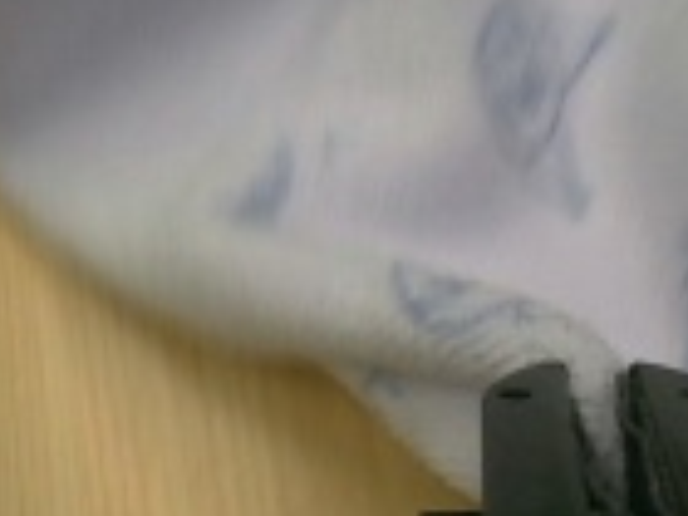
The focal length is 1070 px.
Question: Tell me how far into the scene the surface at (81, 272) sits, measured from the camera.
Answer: I'd say 0.163 metres.

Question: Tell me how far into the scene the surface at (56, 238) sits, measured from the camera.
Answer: I'd say 0.164 metres.

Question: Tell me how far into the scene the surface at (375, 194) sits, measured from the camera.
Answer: I'd say 0.144 metres.

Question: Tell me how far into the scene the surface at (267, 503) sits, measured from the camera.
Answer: I'd say 0.141 metres.

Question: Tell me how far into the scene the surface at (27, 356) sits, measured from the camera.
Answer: I'd say 0.158 metres.

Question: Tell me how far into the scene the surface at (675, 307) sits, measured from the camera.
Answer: I'd say 0.138 metres.

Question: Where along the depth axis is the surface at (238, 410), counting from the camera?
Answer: Estimated at 0.149 metres.

